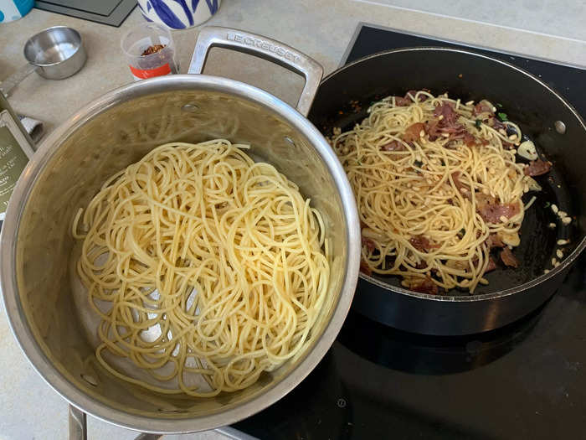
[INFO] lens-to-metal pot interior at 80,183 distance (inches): 24.9
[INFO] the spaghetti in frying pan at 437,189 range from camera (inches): 28.5
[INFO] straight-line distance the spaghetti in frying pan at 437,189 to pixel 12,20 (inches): 19.9
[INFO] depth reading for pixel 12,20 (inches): 33.9
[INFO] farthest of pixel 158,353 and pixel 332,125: pixel 332,125
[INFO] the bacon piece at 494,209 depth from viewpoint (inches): 27.8
